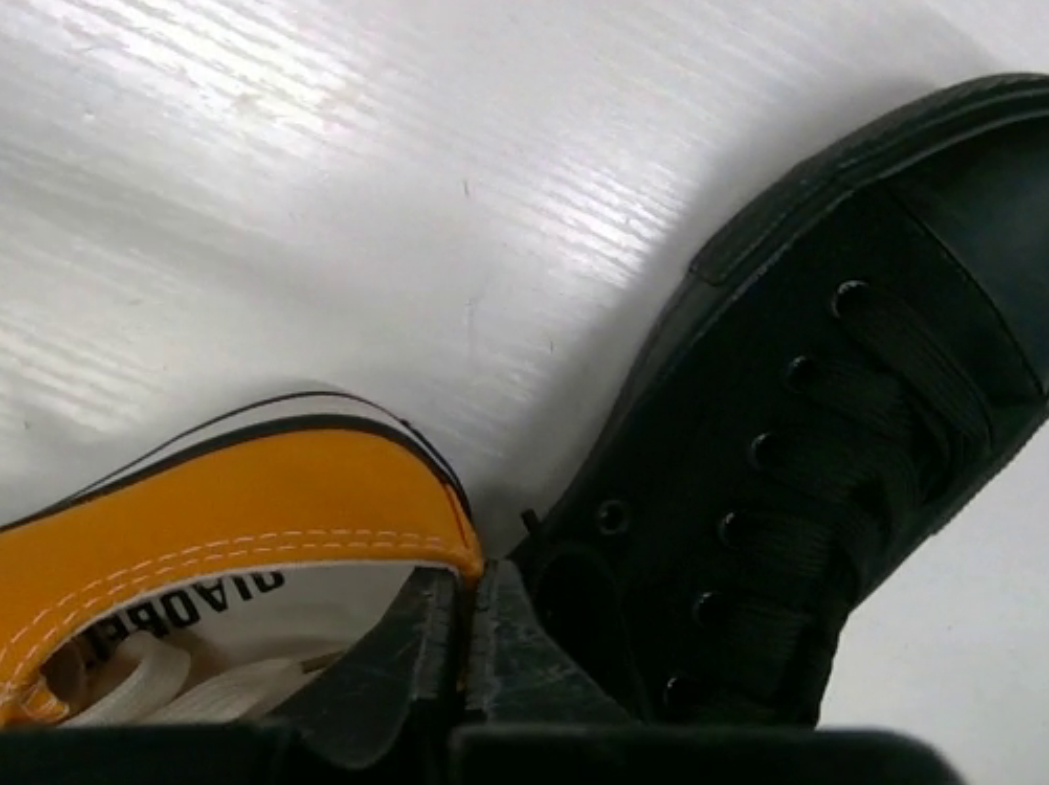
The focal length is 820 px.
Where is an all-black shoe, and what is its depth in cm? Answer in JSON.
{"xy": [872, 338], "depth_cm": 15.8}
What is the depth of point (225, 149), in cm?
16.8
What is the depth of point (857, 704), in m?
0.247
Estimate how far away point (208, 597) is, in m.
0.186
